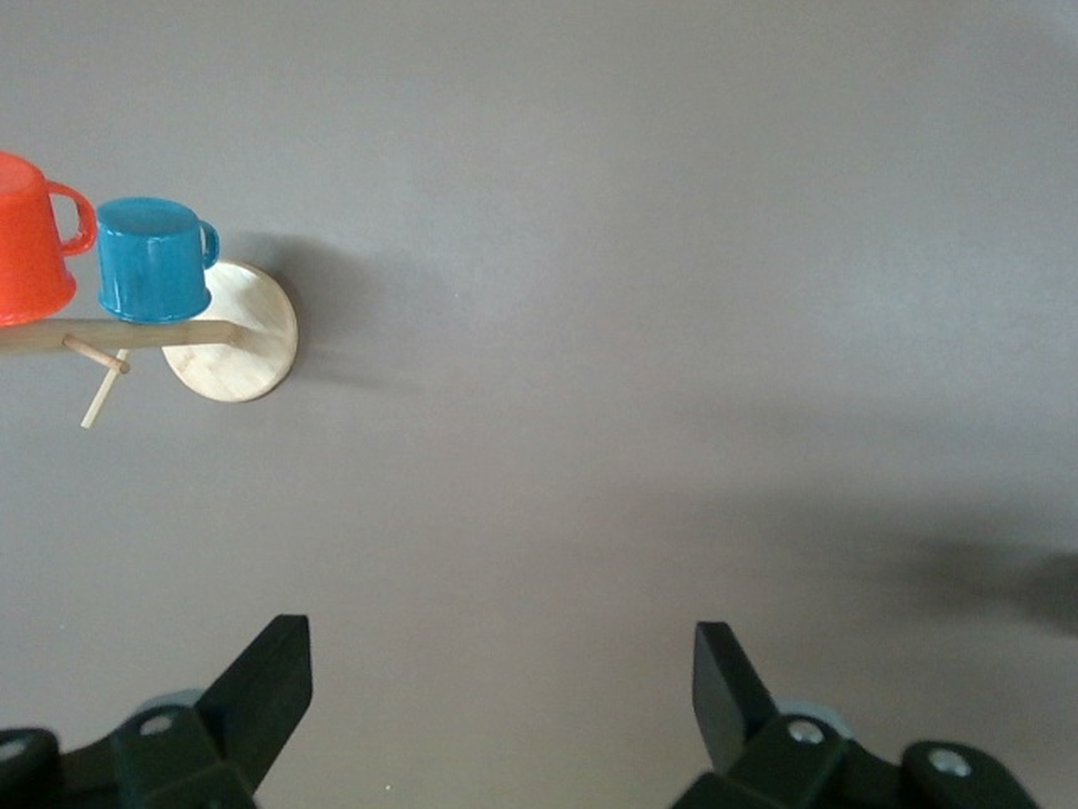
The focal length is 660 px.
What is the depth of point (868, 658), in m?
0.612
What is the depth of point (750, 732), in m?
0.114
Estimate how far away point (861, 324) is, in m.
0.572
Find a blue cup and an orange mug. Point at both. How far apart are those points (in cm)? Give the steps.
Blue cup: at (159, 251), depth ≈ 45.3 cm
Orange mug: at (36, 278), depth ≈ 34.5 cm
Offset across the image ≈ 4.1 cm
Depth offset = 45.3 - 34.5 = 10.8 cm
Straight-line distance = sqrt(offset across the image^2 + depth offset^2) = sqrt(4.1^2 + 10.8^2) = 11.6 cm
